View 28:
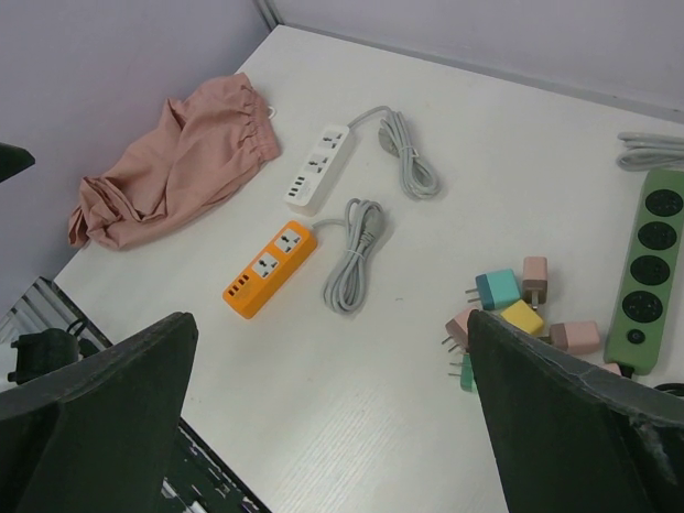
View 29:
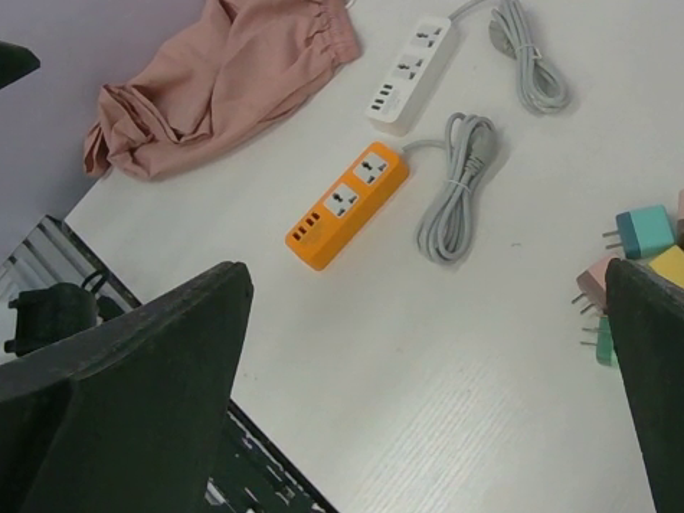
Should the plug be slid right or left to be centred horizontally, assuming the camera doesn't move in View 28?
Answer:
left
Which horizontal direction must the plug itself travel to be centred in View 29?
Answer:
left
